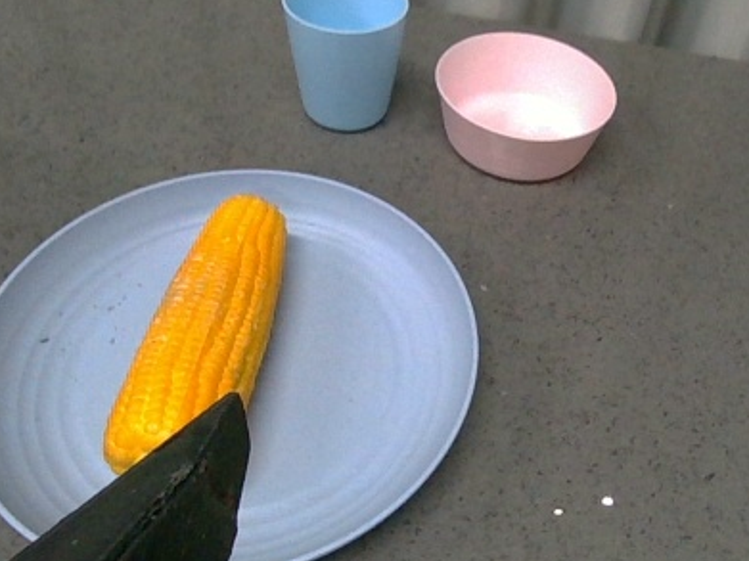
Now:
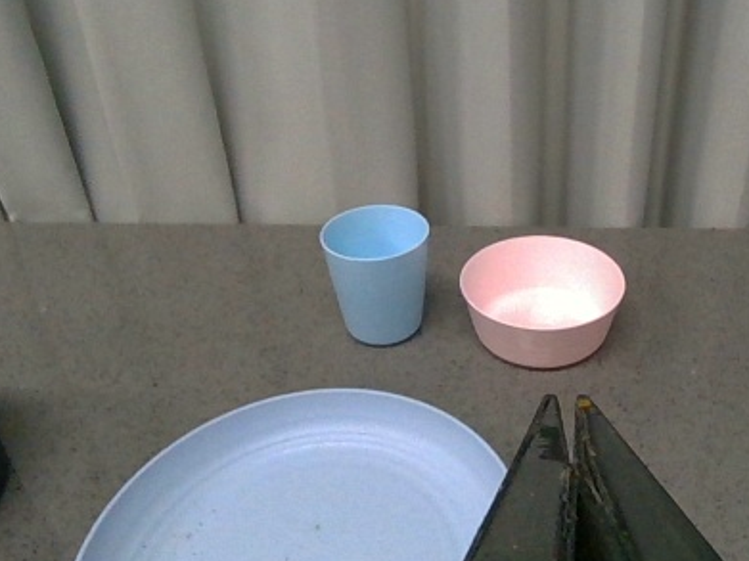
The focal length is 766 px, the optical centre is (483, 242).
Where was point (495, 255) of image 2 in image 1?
[477, 49]
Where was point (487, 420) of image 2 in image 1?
[446, 227]
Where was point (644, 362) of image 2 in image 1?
[621, 189]
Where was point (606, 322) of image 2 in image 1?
[587, 141]
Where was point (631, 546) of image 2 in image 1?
on the gripper
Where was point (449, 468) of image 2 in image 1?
[400, 272]
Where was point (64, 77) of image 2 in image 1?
out of view
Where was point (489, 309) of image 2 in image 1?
[463, 107]
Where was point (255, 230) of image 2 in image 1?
out of view
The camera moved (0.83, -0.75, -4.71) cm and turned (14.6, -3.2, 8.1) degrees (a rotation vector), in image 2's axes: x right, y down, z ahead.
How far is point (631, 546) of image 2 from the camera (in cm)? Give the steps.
Same point in image 1: it moves with the camera, so can't triangulate
Depth ≈ 7.2 cm
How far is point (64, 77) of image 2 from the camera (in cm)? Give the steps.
Same point in image 1: out of view, so can't triangulate
Depth ≈ 66.4 cm
